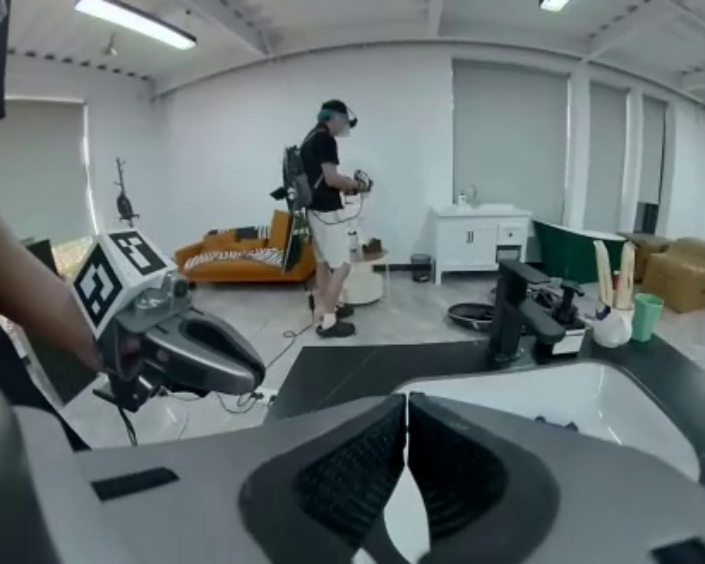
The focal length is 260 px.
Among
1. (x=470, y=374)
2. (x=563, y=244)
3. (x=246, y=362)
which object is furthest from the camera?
(x=563, y=244)

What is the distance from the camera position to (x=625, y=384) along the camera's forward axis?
289 mm

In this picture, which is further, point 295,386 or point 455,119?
point 455,119

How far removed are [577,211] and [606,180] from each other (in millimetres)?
690

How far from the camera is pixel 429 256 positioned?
284.8 cm

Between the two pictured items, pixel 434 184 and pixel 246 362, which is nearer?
pixel 246 362

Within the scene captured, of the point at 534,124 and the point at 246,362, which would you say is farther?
the point at 534,124

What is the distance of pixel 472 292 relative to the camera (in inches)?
93.26

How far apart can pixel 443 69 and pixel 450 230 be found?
186.6 cm

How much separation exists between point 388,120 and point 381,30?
1041 millimetres

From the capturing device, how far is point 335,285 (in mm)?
1930

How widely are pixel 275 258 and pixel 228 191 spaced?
1.19m

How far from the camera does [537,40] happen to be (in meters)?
1.68

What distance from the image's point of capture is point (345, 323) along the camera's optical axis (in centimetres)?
209.3

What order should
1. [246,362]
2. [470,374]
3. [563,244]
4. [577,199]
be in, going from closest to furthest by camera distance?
[246,362]
[470,374]
[563,244]
[577,199]

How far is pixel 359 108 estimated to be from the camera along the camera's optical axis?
8.348 ft

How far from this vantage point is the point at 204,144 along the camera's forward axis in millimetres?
2958

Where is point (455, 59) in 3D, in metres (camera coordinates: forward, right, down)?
(2.173, 1.037, -2.533)

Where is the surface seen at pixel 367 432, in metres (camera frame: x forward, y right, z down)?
(0.084, 0.004, 0.052)

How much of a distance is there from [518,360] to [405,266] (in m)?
2.67

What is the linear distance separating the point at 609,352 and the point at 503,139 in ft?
9.95

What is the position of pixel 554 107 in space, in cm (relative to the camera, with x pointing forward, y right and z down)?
(213.3, 236.8, -217.0)

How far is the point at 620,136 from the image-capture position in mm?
1960
